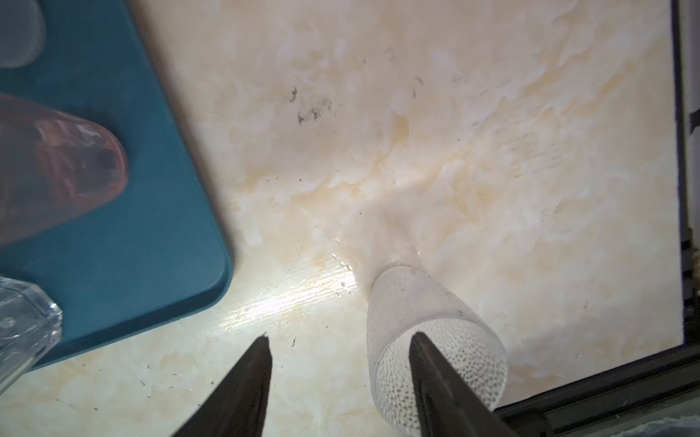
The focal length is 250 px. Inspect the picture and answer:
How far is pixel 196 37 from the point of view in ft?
0.531

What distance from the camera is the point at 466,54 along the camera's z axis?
17.1cm

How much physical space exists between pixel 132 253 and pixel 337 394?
0.202m

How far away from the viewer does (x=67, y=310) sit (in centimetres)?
19.1

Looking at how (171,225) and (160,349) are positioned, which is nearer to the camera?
(171,225)

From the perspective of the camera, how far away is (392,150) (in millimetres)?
182

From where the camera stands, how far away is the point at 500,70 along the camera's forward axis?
0.174 meters

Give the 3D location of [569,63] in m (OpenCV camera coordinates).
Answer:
(0.164, -0.096, 0.175)

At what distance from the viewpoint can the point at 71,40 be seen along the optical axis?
0.155m

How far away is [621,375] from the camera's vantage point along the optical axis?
22.7 cm

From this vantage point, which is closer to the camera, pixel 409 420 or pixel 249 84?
pixel 409 420

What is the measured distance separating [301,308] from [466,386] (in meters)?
0.156

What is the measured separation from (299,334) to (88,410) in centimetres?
19.8

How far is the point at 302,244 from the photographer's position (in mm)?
193

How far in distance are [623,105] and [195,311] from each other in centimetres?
35.2

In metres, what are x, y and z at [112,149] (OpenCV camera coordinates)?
(-0.150, -0.036, 0.162)
